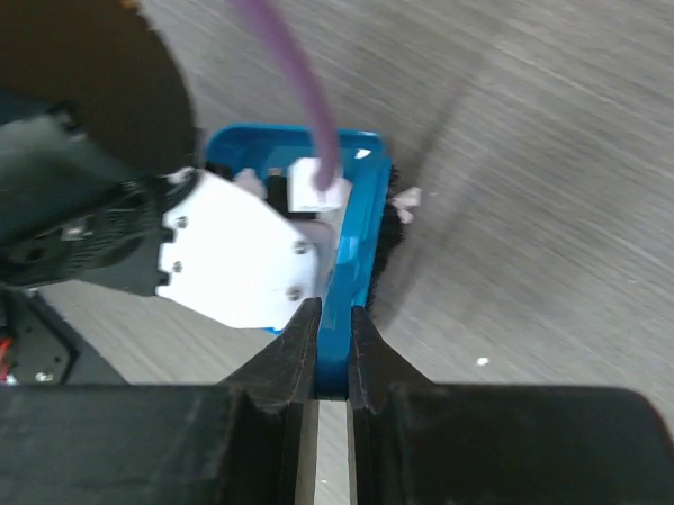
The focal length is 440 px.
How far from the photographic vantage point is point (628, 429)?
3.2 centimetres

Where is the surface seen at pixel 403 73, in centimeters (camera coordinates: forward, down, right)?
(24.2, -9.8, 3.7)

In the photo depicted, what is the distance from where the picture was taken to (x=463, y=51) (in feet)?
0.753

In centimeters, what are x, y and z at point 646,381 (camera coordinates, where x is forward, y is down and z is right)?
(21.0, 6.3, 15.1)

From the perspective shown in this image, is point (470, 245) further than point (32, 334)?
No

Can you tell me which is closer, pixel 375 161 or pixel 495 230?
pixel 375 161

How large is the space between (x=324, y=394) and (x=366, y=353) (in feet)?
0.057

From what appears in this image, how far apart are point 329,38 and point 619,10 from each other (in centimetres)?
14.7

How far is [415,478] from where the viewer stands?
3.2 centimetres

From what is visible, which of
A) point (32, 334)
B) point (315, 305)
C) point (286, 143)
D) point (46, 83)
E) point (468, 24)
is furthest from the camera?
point (32, 334)

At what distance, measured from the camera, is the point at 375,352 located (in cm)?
9.7

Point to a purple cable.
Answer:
(290, 68)

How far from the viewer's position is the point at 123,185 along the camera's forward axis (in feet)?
0.349

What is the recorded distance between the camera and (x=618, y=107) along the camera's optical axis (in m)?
0.205

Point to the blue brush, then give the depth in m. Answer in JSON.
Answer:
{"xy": [364, 249], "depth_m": 0.167}

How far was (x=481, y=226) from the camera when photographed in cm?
23.4

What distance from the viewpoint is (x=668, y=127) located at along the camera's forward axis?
198 mm

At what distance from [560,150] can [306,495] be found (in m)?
0.200

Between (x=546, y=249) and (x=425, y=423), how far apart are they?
215 mm
